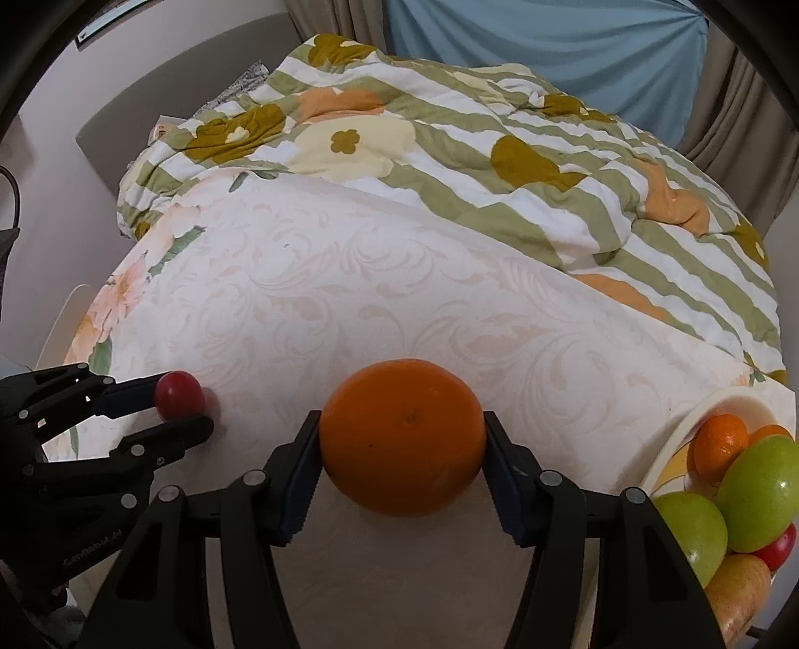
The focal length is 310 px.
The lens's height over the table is 13.9 centimetres.
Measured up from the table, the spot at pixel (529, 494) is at 5.7 centimetres.
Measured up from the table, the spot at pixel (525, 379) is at 0.0 centimetres.
